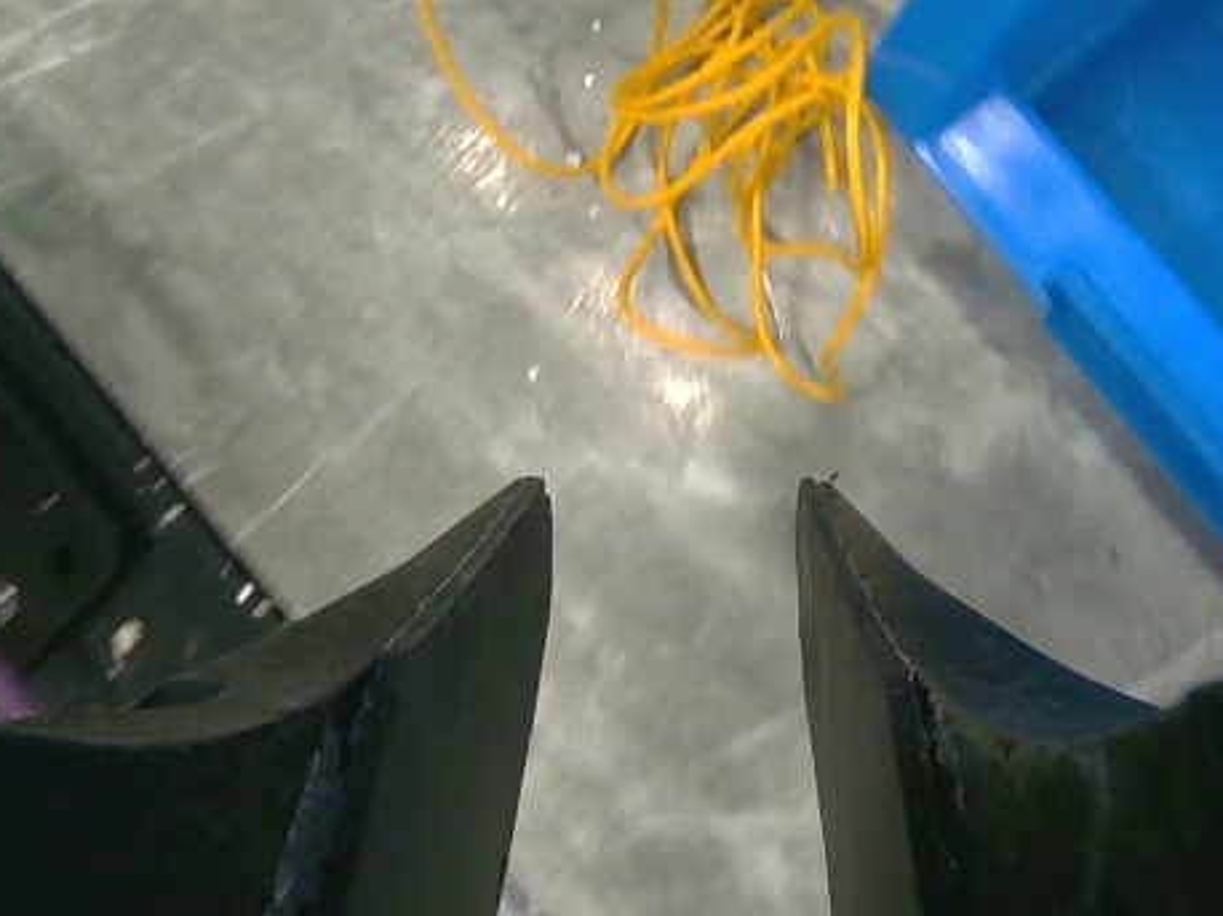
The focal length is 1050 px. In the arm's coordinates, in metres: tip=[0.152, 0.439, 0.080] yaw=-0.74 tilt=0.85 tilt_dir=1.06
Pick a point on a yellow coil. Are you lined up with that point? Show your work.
Yellow coil: at (757, 76)
Going straight down, the gripper lands at: (762, 456)
Offset right in the image ≈ 0.000 m
Offset up in the image ≈ 0.072 m
Image right, in the arm's axes = (cos(yaw), sin(yaw)) = (cos(-0.74), sin(-0.74)) = (0.738, -0.674)
Image up, in the arm's axes = (-sin(yaw), cos(yaw)) = (0.674, 0.738)
Move = offset right × image right + offset up × image up = 0.000 × (0.738, -0.674) + 0.072 × (0.674, 0.738) = (0.049, 0.053) m
Target = tip + move = (0.152, 0.439) + (0.049, 0.053) = (0.201, 0.492) m
Distance to move = √(0.049² + 0.053²) = 0.072 m
Lined up (within 0.02 m)? 0.072 ≥ 0.02, so no
